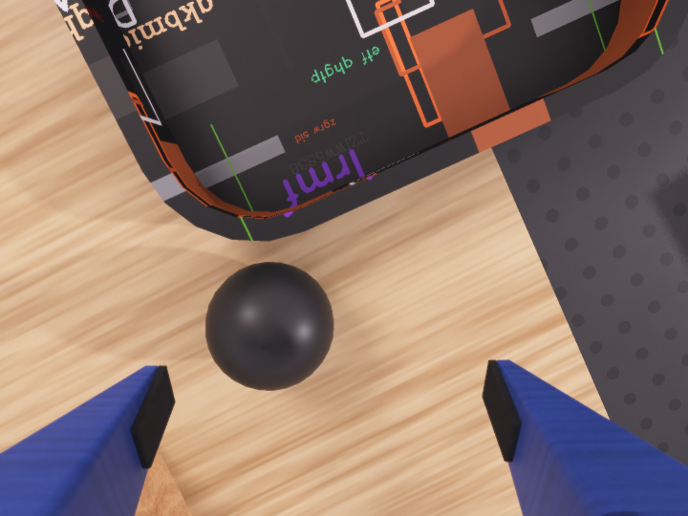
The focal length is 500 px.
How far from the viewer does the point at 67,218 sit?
18.0 cm

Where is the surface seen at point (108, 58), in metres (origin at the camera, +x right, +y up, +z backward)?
(-0.068, 0.058, -0.144)

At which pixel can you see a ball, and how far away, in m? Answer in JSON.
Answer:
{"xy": [269, 326], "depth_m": 0.146}

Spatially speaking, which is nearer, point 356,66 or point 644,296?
point 356,66

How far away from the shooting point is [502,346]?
195 mm

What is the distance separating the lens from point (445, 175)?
0.18m

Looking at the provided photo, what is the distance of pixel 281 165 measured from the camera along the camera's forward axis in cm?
17.7

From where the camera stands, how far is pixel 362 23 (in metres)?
0.17

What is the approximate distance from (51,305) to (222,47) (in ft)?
0.37

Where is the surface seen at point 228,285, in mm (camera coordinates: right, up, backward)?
(-36, -9, -156)

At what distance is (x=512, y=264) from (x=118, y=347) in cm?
15.4

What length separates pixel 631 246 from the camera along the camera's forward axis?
19.1 cm

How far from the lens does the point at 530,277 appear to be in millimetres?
191

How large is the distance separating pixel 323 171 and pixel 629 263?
4.85 inches

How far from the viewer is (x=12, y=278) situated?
182 millimetres

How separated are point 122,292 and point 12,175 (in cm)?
5.6

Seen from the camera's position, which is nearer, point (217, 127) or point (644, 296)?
point (217, 127)

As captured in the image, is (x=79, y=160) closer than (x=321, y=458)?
Yes
